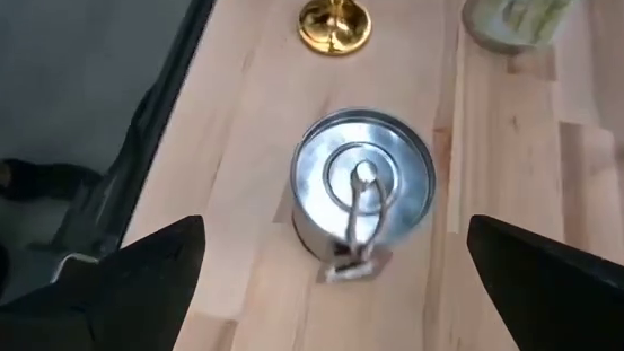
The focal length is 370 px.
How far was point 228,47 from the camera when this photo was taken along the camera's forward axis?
0.318 metres

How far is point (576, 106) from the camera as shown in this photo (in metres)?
0.309

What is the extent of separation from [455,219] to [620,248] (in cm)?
12.2

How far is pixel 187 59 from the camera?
31.1cm

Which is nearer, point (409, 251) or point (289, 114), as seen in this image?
point (409, 251)

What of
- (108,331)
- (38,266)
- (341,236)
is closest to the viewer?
(108,331)

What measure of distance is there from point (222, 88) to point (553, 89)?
0.934 feet

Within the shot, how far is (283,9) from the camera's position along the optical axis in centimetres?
33.3

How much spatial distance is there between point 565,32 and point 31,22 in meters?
1.375

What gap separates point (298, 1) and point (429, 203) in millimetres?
244

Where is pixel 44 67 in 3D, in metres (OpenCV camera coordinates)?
(-0.774, -0.313, 1.033)

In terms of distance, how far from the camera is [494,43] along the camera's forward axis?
31.5 centimetres

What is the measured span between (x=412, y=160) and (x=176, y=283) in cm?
14.1

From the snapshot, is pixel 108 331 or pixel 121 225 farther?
pixel 121 225

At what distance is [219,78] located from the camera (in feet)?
1.006

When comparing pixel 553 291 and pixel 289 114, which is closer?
pixel 553 291

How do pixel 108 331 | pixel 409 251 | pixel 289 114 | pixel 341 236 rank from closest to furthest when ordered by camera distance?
pixel 108 331
pixel 341 236
pixel 409 251
pixel 289 114

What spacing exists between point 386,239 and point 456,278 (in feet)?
0.360

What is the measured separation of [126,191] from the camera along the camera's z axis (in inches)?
10.57

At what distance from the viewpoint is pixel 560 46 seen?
0.330 meters

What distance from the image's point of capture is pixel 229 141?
0.288m

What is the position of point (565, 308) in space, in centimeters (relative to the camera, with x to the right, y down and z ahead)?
(5.1, 2.7, 7.4)

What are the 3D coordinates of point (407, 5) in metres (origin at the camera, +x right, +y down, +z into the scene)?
(0.091, -0.161, 0.341)
